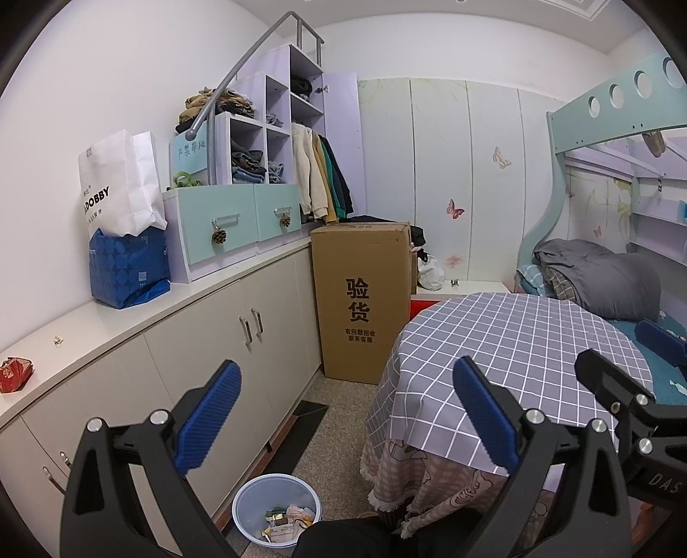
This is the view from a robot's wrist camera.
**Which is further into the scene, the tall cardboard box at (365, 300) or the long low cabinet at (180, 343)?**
tall cardboard box

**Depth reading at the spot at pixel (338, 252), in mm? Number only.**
1173

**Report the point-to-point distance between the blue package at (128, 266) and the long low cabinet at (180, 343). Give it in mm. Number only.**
254

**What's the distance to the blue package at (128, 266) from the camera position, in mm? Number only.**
518

